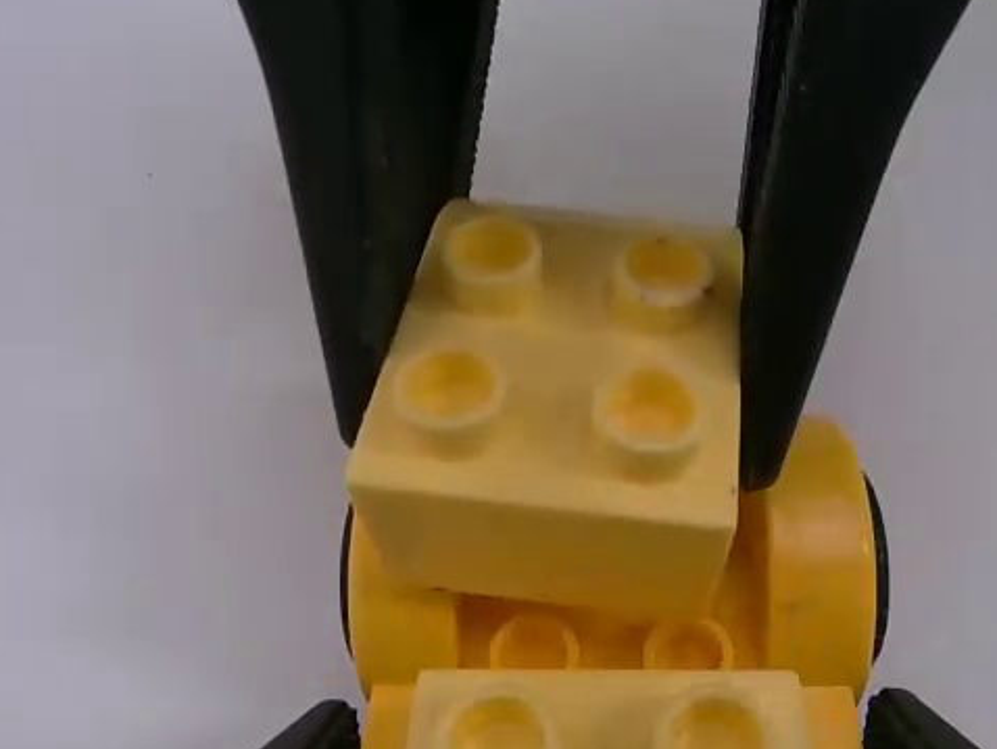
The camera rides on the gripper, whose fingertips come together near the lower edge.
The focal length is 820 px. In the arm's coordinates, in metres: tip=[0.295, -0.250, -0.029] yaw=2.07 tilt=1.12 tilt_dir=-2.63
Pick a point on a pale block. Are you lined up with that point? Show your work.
Pale block: at (549, 441)
Where the gripper would land if it went straight down: (612, 743)
Error right in the image: about -0.005 m
Error up in the image: about 0.012 m
Image right, in the arm's axes = (cos(yaw), sin(yaw)) = (cos(2.07), sin(2.07)) = (-0.479, 0.878)
Image up, in the arm's axes = (-sin(yaw), cos(yaw)) = (-0.878, -0.479)
Move = error right * image right + error up * image up = -0.005 * (-0.479, 0.878) + 0.012 * (-0.878, -0.479) = (-0.008, -0.010) m
New position = tip + move = (0.295, -0.250) + (-0.008, -0.010) = (0.287, -0.260) m
Distance to move = sqrt((-0.008)^2 + (-0.010)^2) = 0.013 m
Lined up (within 0.02 m)? 0.013 < 0.02, so yes
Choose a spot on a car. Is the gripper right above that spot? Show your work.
Car: at (822, 545)
Where the gripper would land if it went straight down: (612, 743)
Error right in the image: about 0.021 m
Error up in the image: about 0.012 m
Image right, in the arm's axes = (cos(yaw), sin(yaw)) = (cos(2.07), sin(2.07)) = (-0.479, 0.878)
Image up, in the arm's axes = (-sin(yaw), cos(yaw)) = (-0.878, -0.479)
Move = error right * image right + error up * image up = 0.021 * (-0.479, 0.878) + 0.012 * (-0.878, -0.479) = (-0.021, 0.013) m
New position = tip + move = (0.295, -0.250) + (-0.021, 0.013) = (0.274, -0.237) m
Distance to move = sqrt((-0.021)^2 + 0.013^2) = 0.025 m
Lined up (within 0.02 m)? 0.025 >= 0.02, so no
